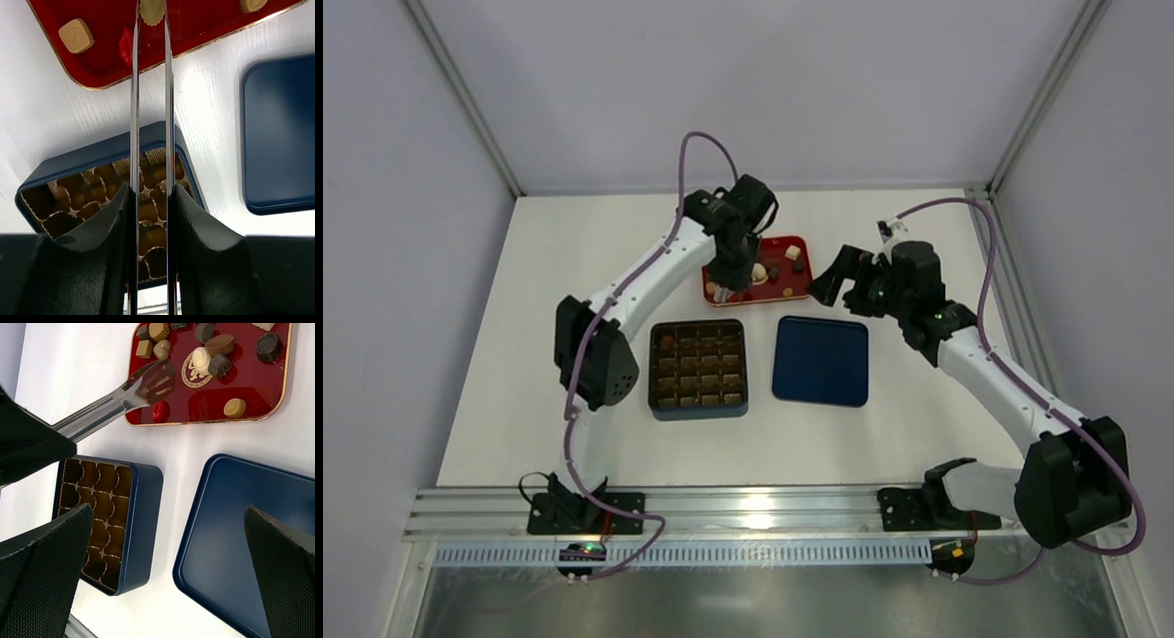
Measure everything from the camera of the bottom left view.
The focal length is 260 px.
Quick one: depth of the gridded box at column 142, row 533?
0.353 meters
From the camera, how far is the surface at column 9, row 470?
0.213 meters
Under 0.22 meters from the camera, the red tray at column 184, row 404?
no
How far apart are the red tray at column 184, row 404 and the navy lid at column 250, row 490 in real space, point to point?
0.151 meters
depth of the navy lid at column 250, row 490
0.291 meters
